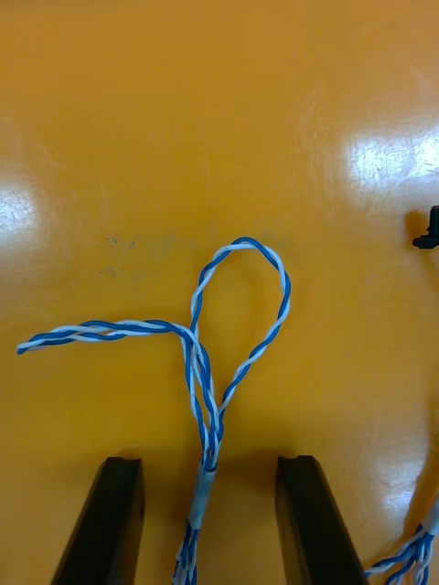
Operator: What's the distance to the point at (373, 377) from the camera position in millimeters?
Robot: 101 mm
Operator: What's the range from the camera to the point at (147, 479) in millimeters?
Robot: 104 mm
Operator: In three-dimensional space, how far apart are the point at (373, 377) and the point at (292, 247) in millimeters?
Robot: 44 mm
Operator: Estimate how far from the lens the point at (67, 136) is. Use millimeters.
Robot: 89 mm
